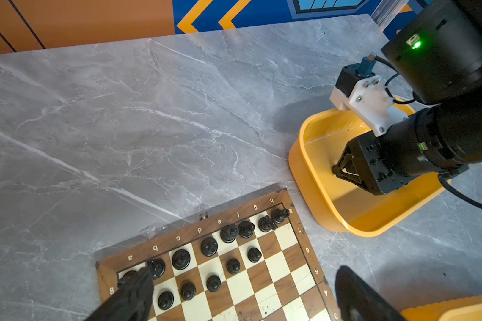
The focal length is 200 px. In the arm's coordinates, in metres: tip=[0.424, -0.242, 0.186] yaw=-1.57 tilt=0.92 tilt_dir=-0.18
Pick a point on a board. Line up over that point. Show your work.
Board: at (273, 304)
Going straight down, the gripper lands at: (212, 270)
Gap right in the picture ≈ 0.073 m
Gap up in the picture ≈ -0.034 m
Picture right, in the arm's axes = (cos(yaw), sin(yaw)) = (cos(-1.57), sin(-1.57)) = (0.001, -1.000)
Picture up, in the arm's axes = (-sin(yaw), cos(yaw)) = (1.000, 0.001)
Move = gap right × picture right + gap up × picture up = 0.073 × (0.001, -1.000) + (-0.034) × (1.000, 0.001) = (-0.034, -0.073) m
Target = tip + move = (0.424, -0.242) + (-0.034, -0.073) = (0.390, -0.315) m
Distance to move = √((-0.034)² + (-0.073)²) = 0.081 m
Lined up before moving (within 0.02 m)? 0.081 ≥ 0.02, so no
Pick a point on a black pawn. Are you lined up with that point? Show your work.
Black pawn: at (166, 297)
Going straight down, the gripper lands at: (212, 270)
Gap right in the picture ≈ -0.046 m
Gap up in the picture ≈ -0.023 m
Picture right, in the arm's axes = (cos(yaw), sin(yaw)) = (cos(-1.57), sin(-1.57)) = (0.001, -1.000)
Picture up, in the arm's axes = (-sin(yaw), cos(yaw)) = (1.000, 0.001)
Move = gap right × picture right + gap up × picture up = -0.046 × (0.001, -1.000) + (-0.023) × (1.000, 0.001) = (-0.023, 0.046) m
Target = tip + move = (0.424, -0.242) + (-0.023, 0.046) = (0.401, -0.196) m
Distance to move = √((-0.023)² + 0.046²) = 0.051 m
Lined up (within 0.02 m)? 0.051 ≥ 0.02, so no
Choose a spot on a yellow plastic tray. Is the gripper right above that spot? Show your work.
Yellow plastic tray: at (346, 209)
Going straight down, the gripper lands at: (212, 270)
Gap right in the picture ≈ 0.205 m
Gap up in the picture ≈ 0.079 m
Picture right, in the arm's axes = (cos(yaw), sin(yaw)) = (cos(-1.57), sin(-1.57)) = (0.001, -1.000)
Picture up, in the arm's axes = (-sin(yaw), cos(yaw)) = (1.000, 0.001)
Move = gap right × picture right + gap up × picture up = 0.205 × (0.001, -1.000) + 0.079 × (1.000, 0.001) = (0.079, -0.205) m
Target = tip + move = (0.424, -0.242) + (0.079, -0.205) = (0.503, -0.447) m
Distance to move = √(0.079² + (-0.205)²) = 0.220 m
Lined up (within 0.02 m)? 0.220 ≥ 0.02, so no
